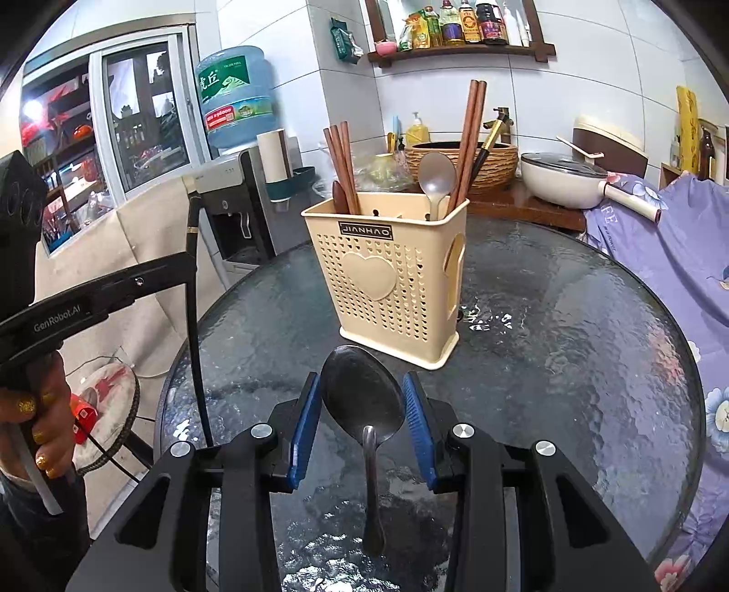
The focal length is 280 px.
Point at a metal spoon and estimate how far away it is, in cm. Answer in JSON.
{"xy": [362, 396], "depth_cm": 11.9}
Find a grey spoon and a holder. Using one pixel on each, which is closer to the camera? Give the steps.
Grey spoon: pixel (436, 176), depth ≈ 20.6 cm
Holder: pixel (387, 283), depth ≈ 23.6 cm
Depths: 20.6 < 23.6
Answer: grey spoon
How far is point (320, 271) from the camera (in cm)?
48.8
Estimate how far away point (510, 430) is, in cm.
20.1
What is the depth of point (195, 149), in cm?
85.3
